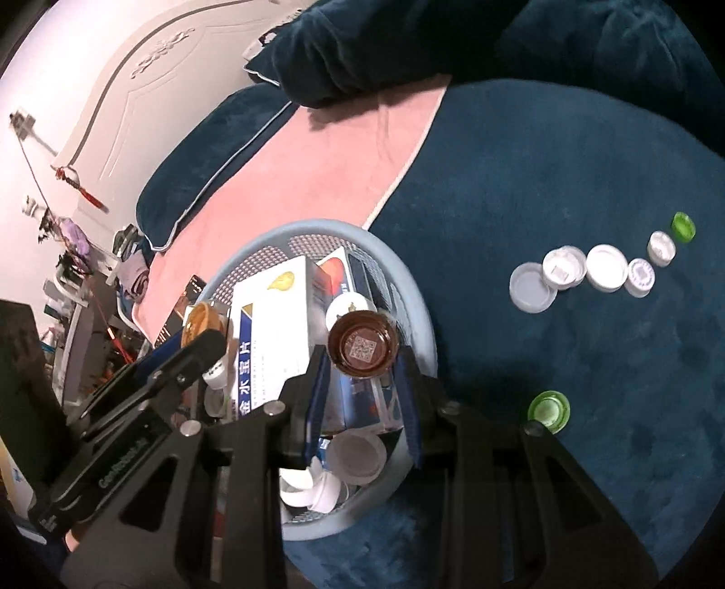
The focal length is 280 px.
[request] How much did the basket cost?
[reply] The photo can't tell us that.
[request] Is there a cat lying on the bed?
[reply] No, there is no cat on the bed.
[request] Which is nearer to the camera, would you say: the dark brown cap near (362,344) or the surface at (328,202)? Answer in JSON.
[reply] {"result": "dark brown cap near (362,344)"}
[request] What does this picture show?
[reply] A black gripper holds a brown bottle cap above a basket of boxes and caps on a bed, with more caps scattered on the dark blue cover.
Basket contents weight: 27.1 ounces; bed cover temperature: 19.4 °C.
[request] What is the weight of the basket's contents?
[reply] 27.1 ounces.
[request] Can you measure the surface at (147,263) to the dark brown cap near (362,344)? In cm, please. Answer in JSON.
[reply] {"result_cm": 74.4}
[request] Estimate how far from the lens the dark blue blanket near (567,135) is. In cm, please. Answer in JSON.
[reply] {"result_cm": 23.1}
